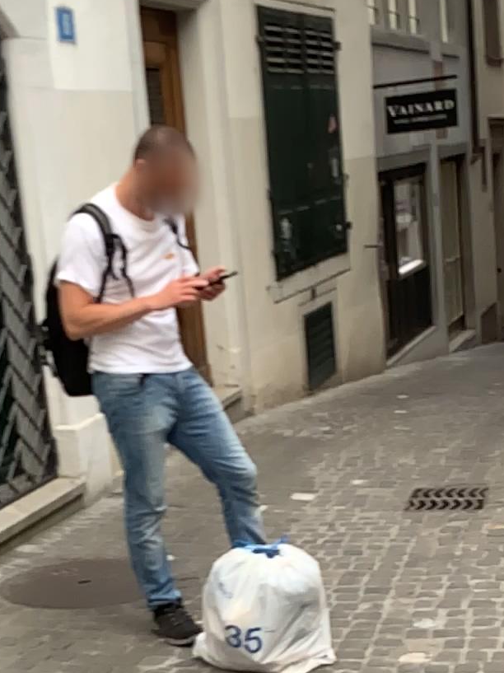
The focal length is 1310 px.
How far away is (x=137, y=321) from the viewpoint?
4289mm

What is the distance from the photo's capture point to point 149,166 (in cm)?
432

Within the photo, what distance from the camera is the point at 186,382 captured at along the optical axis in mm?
4390

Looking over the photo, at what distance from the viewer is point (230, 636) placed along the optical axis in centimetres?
406
